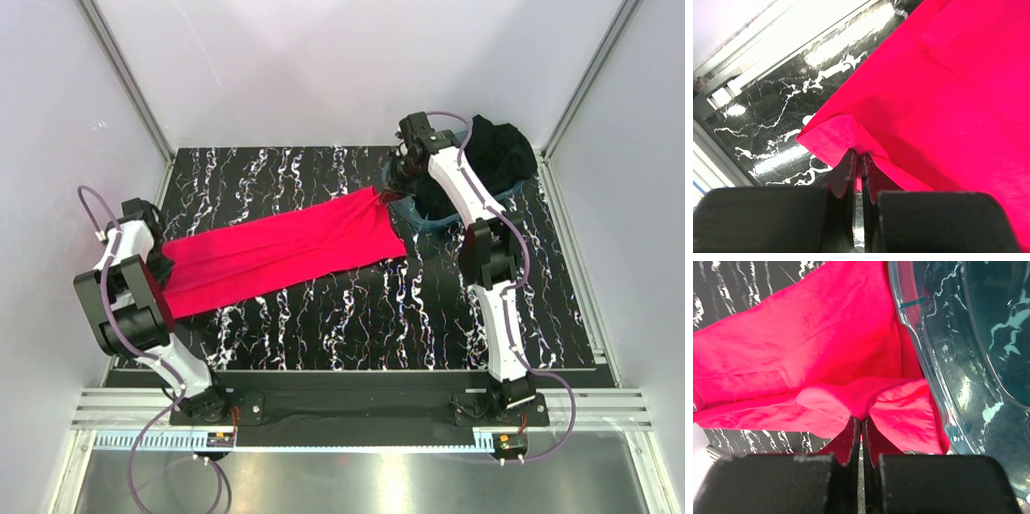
How far is point <793, 335> from me, looking through this camera in cm? The camera depth at point <793, 335> is 28.4 cm.
Point <785, 305> closer than point <792, 398>? Write 1 for yes and 0 for no. 1
how far apart point <793, 335> and point <895, 396>
Measure in cm. As the crow flies, point <793, 335> to point <895, 396> is 16.3 cm.
